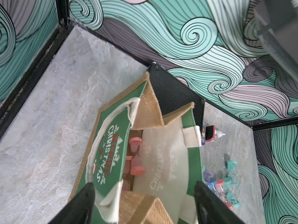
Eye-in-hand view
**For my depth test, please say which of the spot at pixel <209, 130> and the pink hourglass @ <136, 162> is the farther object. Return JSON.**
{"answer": "spot at pixel <209, 130>"}

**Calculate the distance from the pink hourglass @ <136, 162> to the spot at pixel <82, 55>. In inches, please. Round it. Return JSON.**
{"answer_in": 15}

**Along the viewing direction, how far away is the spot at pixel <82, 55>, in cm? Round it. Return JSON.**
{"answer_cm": 43}

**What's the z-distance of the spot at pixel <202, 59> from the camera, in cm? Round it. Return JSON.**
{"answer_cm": 54}

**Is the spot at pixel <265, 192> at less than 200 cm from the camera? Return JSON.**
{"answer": true}

